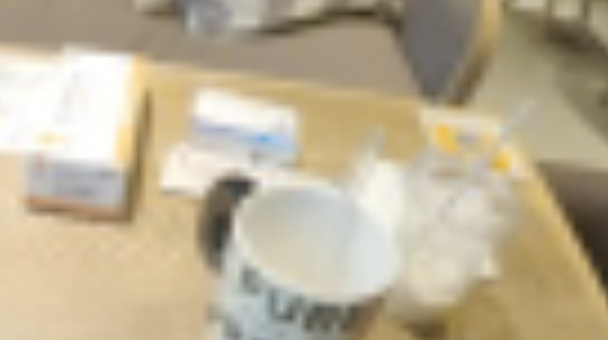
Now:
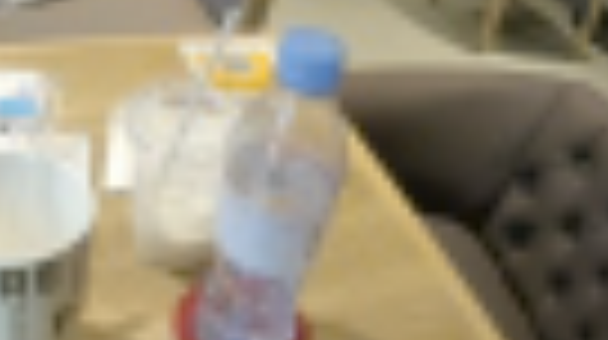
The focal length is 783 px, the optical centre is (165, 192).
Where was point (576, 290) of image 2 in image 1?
out of view
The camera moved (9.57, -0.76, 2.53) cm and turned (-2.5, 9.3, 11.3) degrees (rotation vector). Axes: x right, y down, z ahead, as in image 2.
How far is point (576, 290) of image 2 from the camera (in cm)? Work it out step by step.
Match in image 1: out of view, so can't triangulate
Depth ≈ 86.9 cm
